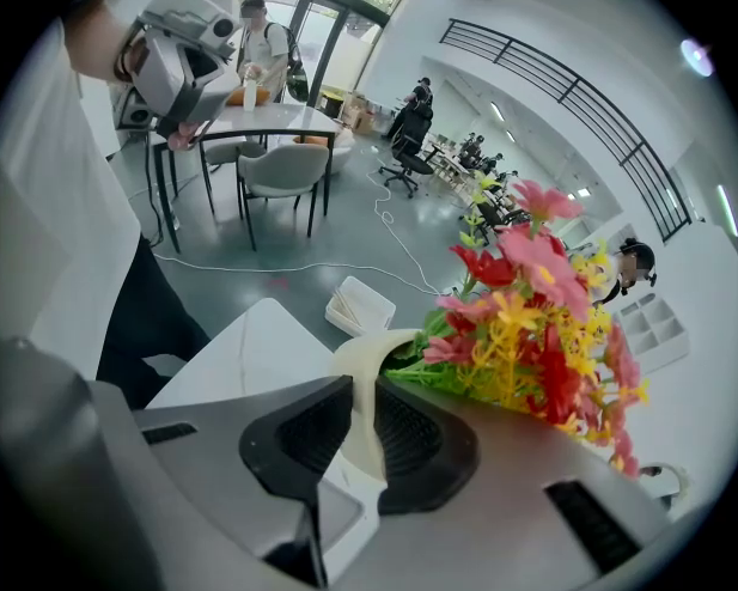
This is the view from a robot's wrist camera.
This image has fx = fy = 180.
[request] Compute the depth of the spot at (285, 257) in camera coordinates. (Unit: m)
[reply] 1.207 metres.
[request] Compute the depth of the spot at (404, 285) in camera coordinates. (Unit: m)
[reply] 1.552 metres.
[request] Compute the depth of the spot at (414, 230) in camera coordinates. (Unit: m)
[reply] 1.999 metres.
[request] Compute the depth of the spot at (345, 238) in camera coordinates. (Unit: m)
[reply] 1.507 metres.
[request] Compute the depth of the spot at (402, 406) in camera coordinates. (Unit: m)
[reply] 0.070 metres.
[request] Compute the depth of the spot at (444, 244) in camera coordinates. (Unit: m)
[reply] 2.131 metres.
